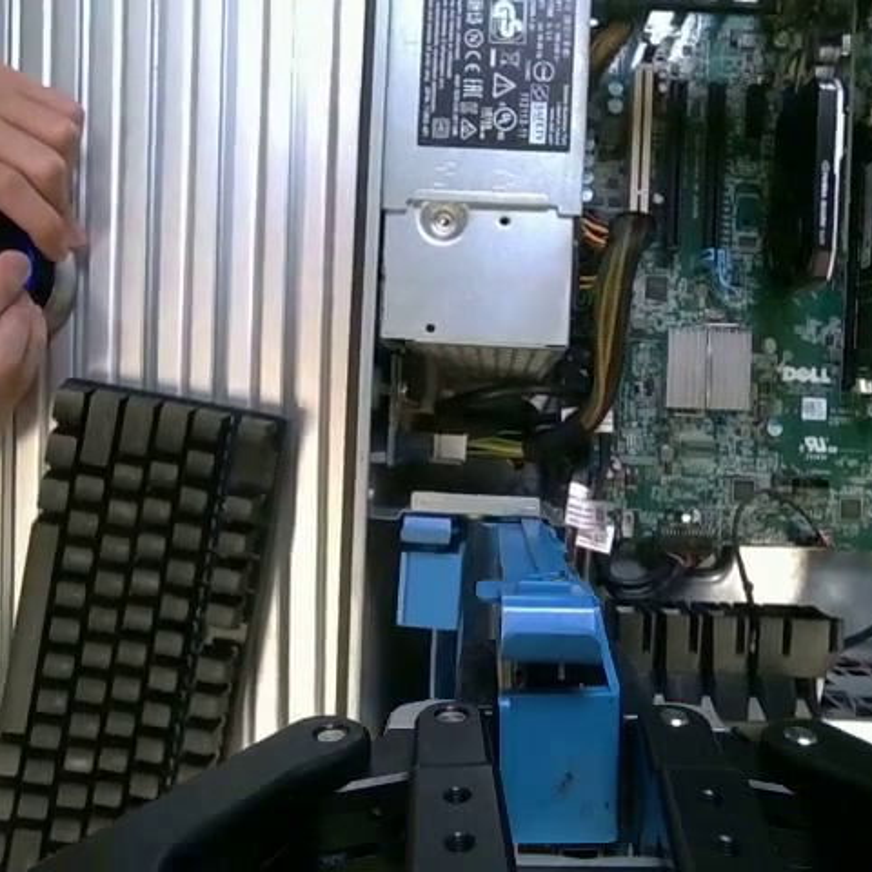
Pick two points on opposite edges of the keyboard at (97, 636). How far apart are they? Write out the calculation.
True size ≈ 12.0 cm
Endpoints: (17, 622), (239, 663)
Apparent size = √((239 - 17)² + (663 - 622)²) = 226 px
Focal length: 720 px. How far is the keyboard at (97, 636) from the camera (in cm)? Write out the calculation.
Depth = focal length × true size / apparent size = 720 × 12.0 / 226 = 38.2 cm
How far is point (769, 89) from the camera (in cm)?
38.2
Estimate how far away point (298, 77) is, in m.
0.406
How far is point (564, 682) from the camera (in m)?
0.122
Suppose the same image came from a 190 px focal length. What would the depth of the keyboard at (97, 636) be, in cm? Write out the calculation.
Depth = focal length × true size / apparent size = 190 × 12.0 / 226 = 10.1 cm
